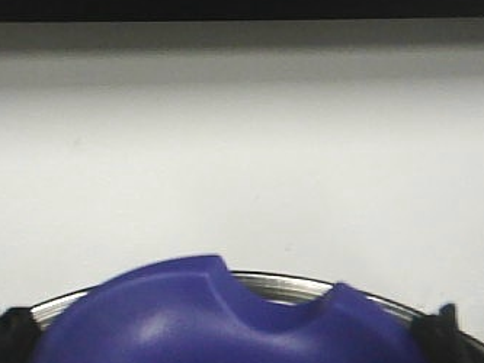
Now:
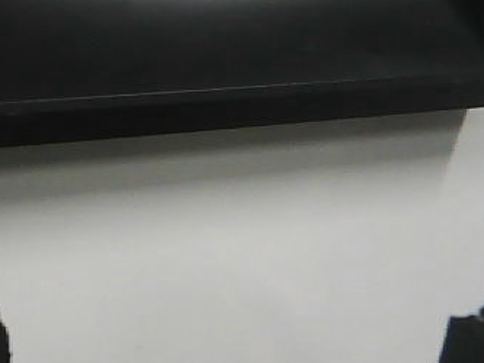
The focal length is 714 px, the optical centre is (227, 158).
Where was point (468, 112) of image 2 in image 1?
out of view
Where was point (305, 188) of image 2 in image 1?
out of view
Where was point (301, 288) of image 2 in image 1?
[468, 204]
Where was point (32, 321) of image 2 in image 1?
[192, 210]
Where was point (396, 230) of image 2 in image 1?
out of view
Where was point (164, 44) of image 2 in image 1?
out of view
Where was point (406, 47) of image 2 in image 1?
out of view
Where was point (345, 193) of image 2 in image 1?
out of view
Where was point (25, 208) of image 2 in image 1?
[193, 93]
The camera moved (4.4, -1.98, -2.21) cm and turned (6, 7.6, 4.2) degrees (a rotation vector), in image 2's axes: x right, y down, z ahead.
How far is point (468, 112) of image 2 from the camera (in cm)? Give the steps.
In image 1: out of view, so can't triangulate
Depth: about 50.7 cm
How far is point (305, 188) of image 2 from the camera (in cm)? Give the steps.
In image 1: out of view, so can't triangulate
Depth: about 47.2 cm
